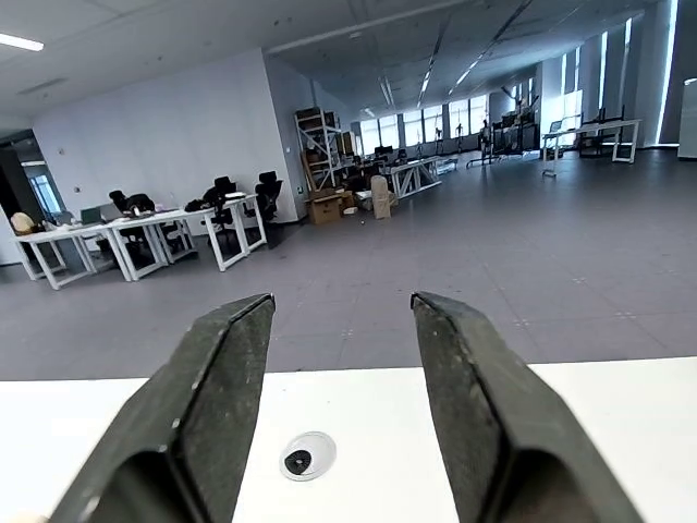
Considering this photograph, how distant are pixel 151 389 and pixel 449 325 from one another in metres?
0.059

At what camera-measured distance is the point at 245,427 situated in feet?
0.255

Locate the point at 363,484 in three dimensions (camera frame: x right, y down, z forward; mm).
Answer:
(18, 182, 301)

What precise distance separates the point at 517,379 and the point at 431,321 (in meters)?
0.024

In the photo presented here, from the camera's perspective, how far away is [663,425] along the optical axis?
0.288m

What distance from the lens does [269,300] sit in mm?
111

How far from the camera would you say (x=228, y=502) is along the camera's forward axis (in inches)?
2.80

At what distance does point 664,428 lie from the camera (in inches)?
11.22

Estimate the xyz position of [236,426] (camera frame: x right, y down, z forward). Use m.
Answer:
(-0.023, 0.031, 0.072)

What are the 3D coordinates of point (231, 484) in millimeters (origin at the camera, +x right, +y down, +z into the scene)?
(-24, 43, 71)

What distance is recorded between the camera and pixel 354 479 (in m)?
0.306

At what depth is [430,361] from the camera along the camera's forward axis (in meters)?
0.080

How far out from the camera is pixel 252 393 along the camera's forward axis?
8.1 cm

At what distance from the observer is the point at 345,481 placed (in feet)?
1.006
